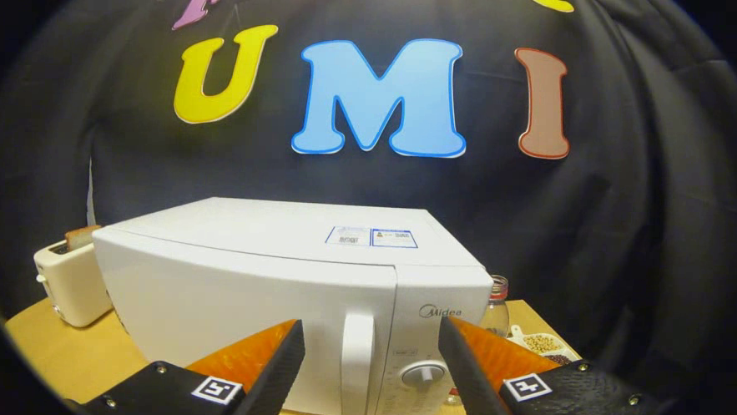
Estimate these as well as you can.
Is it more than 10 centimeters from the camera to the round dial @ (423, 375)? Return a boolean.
true
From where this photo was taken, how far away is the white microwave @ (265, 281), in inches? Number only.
6.6
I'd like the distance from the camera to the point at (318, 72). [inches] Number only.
19.9
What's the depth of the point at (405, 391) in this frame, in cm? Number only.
20.0
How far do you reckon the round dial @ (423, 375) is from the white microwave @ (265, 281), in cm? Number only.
15.6
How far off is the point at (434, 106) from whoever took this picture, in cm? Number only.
48.9
